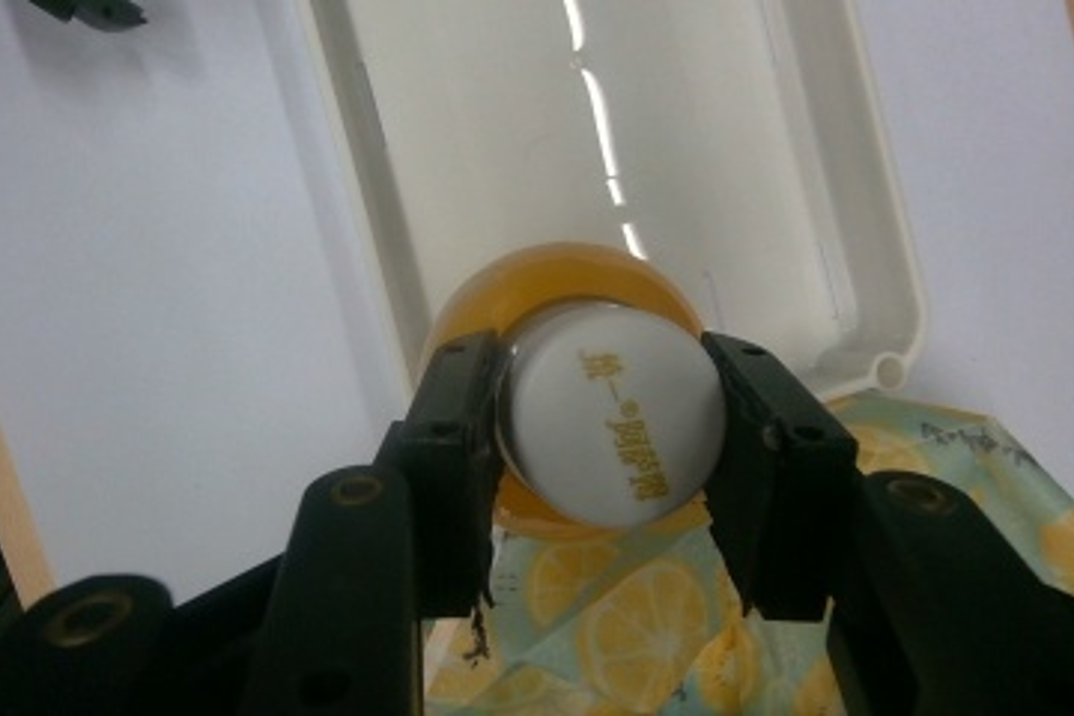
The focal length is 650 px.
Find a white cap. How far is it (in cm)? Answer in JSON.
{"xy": [610, 395], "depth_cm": 9.1}
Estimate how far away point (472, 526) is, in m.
0.078
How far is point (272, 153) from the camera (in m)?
0.252
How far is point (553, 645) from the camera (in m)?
0.185
